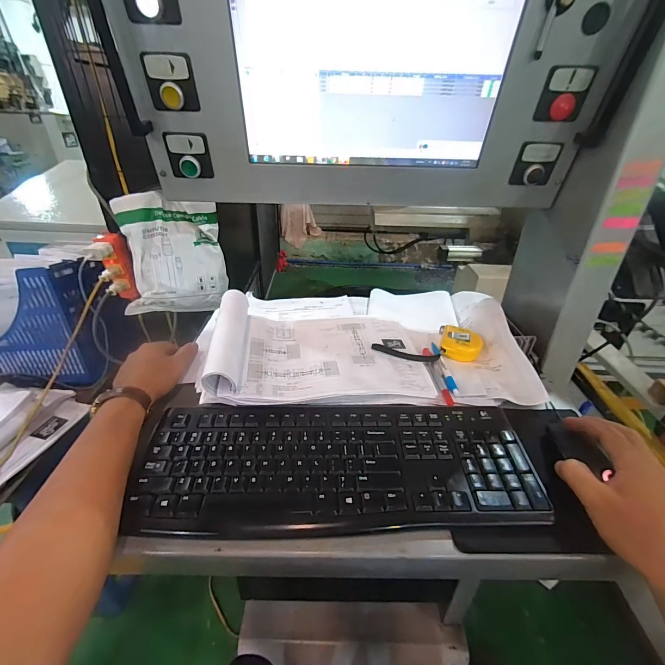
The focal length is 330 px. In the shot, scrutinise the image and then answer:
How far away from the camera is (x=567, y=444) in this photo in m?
0.393

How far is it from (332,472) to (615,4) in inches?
24.53

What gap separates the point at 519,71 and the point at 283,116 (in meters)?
0.309

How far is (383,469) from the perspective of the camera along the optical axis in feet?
1.197

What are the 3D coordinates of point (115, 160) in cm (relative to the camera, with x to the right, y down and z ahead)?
(-48.6, -38.4, 74.5)

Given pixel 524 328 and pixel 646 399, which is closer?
pixel 524 328

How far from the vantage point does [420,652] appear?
96.2cm

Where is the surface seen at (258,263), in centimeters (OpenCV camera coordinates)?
(-56.5, -53.2, 255.1)

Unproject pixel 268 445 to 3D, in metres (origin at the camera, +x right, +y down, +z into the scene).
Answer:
(-0.075, 0.132, 0.387)

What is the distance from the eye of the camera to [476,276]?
1.515 meters

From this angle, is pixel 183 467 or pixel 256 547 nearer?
pixel 256 547

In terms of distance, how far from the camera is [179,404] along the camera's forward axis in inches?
17.68

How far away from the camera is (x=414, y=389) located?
17.99 inches

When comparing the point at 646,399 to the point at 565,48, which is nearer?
the point at 565,48

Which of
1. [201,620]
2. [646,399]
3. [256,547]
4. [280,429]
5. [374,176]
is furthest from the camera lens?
[201,620]

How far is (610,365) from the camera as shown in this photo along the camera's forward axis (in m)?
1.084

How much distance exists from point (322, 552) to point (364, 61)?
1.868 feet

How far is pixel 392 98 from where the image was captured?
447 millimetres

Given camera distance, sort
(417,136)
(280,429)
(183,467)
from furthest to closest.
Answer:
(417,136) → (280,429) → (183,467)

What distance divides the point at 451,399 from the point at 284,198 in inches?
18.16

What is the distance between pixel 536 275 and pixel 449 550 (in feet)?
1.540

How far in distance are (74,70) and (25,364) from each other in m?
0.722

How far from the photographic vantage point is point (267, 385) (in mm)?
441
